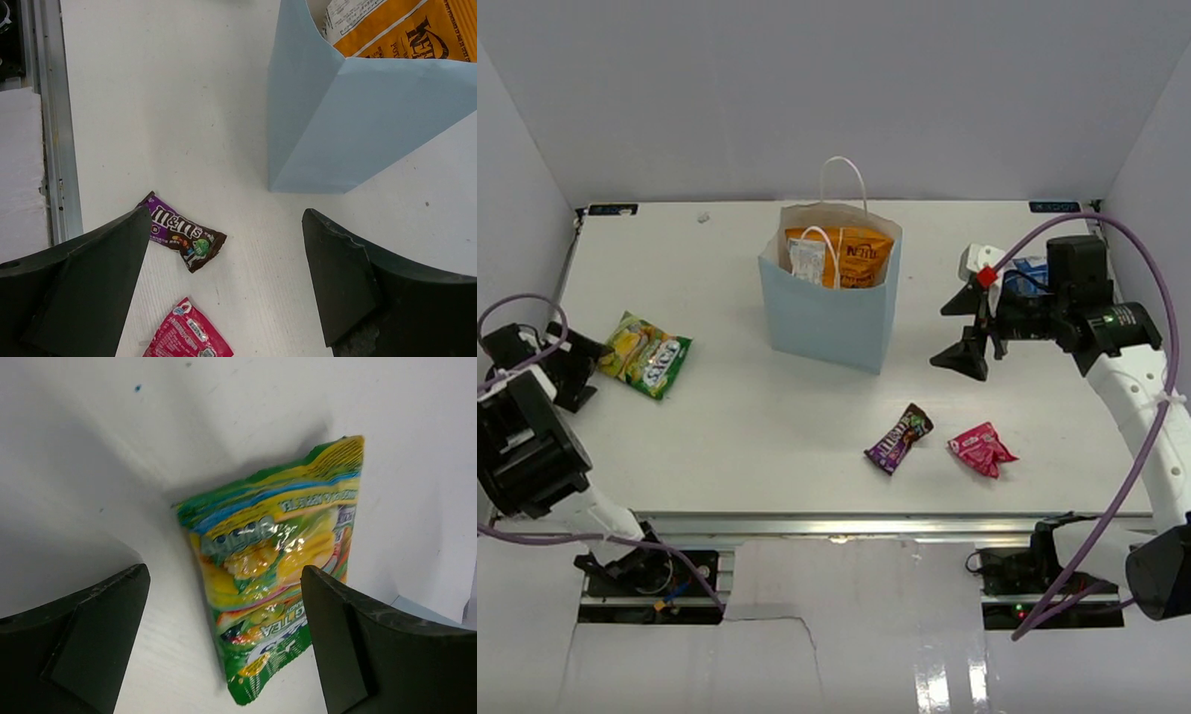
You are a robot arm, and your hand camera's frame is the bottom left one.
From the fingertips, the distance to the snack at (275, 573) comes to 0.03 metres.
